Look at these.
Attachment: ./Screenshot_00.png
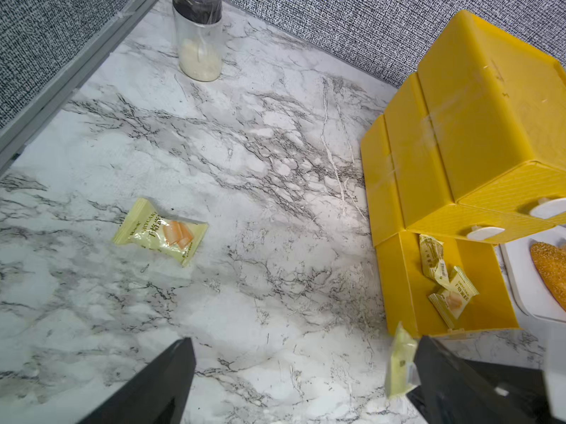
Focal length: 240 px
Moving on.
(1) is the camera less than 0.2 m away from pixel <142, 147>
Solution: No
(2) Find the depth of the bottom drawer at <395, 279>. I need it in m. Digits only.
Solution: 0.306
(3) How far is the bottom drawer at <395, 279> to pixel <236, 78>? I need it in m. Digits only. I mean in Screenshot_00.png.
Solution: 0.403
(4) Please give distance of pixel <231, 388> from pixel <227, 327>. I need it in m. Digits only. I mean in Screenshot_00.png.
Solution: 0.056
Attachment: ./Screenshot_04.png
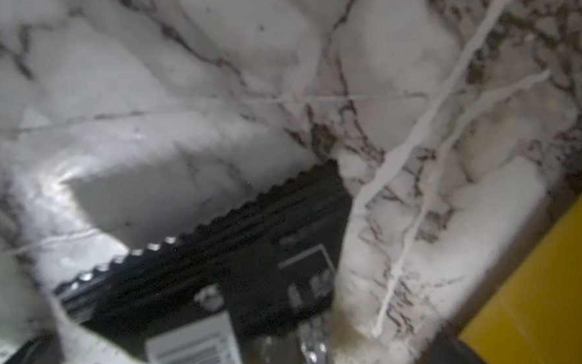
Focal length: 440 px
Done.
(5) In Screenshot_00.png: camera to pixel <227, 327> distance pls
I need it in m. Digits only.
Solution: 0.272
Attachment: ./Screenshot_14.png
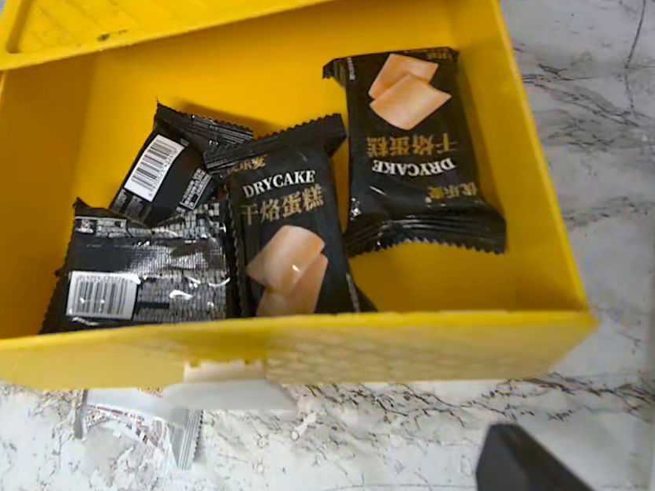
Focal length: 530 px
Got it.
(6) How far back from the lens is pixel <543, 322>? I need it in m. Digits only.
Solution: 0.131
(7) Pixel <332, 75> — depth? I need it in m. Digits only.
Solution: 0.219
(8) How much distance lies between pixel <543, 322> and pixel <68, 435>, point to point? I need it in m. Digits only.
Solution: 0.336
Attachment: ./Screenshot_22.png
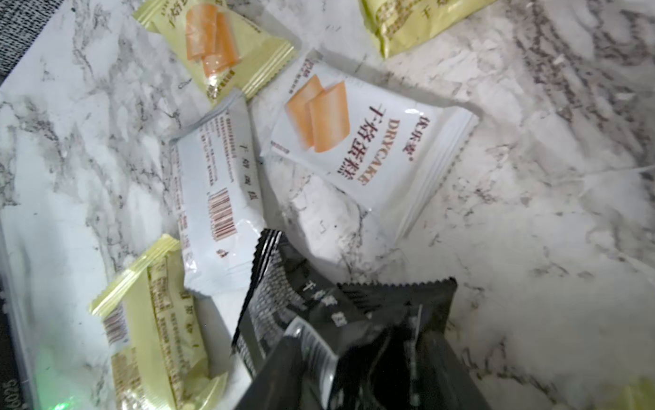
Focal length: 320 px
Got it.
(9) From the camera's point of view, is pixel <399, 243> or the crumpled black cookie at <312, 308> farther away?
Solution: pixel <399, 243>
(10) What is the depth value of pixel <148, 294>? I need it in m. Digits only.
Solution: 0.157
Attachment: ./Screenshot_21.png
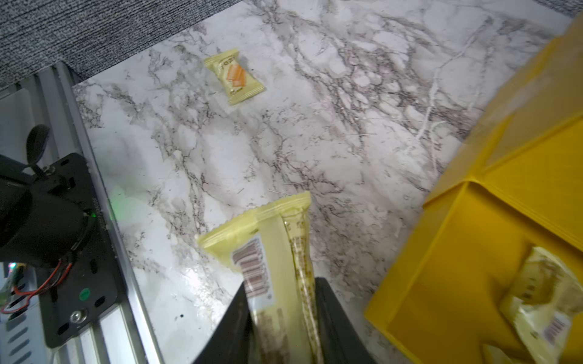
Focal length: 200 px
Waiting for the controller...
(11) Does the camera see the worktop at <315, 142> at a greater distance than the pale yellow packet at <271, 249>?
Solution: Yes
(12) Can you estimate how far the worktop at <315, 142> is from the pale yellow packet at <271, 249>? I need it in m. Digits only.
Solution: 0.210
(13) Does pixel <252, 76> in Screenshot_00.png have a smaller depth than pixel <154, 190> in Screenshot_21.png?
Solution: No
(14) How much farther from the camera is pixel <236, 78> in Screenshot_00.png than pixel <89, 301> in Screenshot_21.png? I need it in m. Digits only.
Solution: 0.234
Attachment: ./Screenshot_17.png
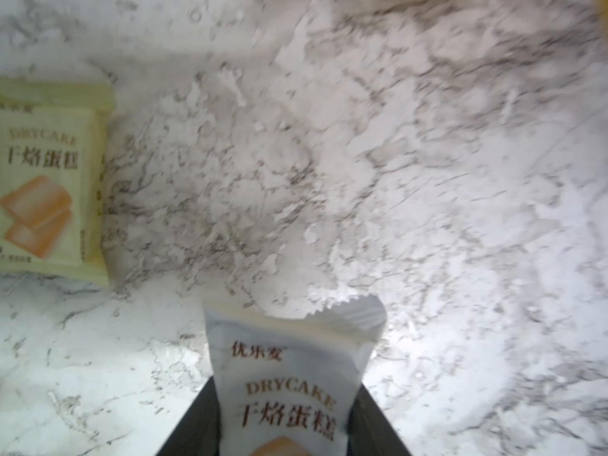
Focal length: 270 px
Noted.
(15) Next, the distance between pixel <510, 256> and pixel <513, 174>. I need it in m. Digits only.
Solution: 0.041
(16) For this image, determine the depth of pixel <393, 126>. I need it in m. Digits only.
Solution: 0.142
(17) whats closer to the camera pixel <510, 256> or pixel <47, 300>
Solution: pixel <47, 300>
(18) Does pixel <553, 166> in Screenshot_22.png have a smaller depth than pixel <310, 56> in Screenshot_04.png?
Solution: No
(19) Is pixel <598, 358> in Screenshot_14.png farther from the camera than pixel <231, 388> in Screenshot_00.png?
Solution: Yes
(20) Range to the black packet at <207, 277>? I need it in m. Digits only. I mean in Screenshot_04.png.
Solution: 0.077
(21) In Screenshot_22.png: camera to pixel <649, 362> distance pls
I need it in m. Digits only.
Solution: 0.091
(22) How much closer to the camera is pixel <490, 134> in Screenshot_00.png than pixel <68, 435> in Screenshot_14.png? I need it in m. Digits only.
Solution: 0.154
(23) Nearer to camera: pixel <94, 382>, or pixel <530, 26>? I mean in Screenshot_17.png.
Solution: pixel <94, 382>
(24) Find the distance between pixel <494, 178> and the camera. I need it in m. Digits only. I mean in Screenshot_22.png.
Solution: 0.115
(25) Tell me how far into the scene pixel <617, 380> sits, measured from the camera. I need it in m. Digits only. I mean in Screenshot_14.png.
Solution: 0.328
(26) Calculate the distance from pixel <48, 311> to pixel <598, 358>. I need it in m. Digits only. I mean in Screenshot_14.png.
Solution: 0.287
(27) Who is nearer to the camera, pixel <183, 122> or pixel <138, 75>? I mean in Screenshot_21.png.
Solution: pixel <183, 122>
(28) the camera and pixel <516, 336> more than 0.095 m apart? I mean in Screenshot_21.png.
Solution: Yes
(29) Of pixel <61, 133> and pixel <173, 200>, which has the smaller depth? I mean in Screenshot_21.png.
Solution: pixel <173, 200>
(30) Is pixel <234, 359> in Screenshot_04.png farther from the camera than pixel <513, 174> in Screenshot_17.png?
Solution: No
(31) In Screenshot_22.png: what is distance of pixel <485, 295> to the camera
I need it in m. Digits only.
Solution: 0.112
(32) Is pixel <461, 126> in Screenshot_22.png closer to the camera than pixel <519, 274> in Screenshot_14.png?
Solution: Yes
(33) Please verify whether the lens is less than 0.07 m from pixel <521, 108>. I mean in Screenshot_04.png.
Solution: No
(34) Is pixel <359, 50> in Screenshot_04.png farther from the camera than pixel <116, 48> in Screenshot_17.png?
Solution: No
